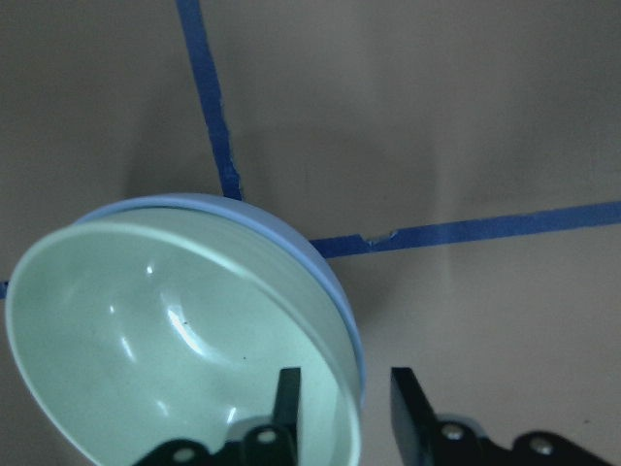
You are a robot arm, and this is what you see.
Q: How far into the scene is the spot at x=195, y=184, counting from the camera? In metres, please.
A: Roughly 0.205 metres
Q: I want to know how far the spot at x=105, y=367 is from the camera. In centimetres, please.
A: Roughly 19.8 centimetres
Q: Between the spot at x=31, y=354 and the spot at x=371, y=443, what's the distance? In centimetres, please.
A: Roughly 17.2 centimetres
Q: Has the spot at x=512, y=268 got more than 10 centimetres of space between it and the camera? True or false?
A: True
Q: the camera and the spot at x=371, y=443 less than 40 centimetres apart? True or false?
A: True
